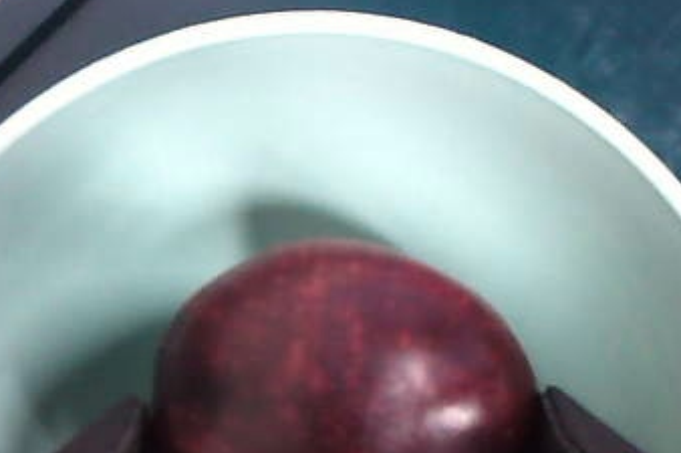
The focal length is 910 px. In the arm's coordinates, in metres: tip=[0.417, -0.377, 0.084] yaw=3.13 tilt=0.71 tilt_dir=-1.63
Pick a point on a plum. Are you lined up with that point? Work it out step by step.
Plum: pixel (341, 451)
Going straight down, the gripper lands at: (352, 420)
Gap right in the picture ≈ -0.002 m
Gap up in the picture ≈ -0.005 m
Picture right, in the arm's axes = (cos(yaw), sin(yaw)) = (cos(3.13), sin(3.13)) = (-1.000, 0.012)
Picture up, in the arm's axes = (-sin(yaw), cos(yaw)) = (-0.012, -1.000)
Move = gap right · picture right + gap up · picture up = -0.002 · (-1.000, 0.012) + (-0.005) · (-0.012, -1.000) = (0.002, 0.005) m
New position = tip + move = (0.417, -0.377) + (0.002, 0.005) = (0.419, -0.372) m
Distance to move = √(0.002² + 0.005²) = 0.005 m
Lined up (within 0.02 m)? 0.005 < 0.02, so yes
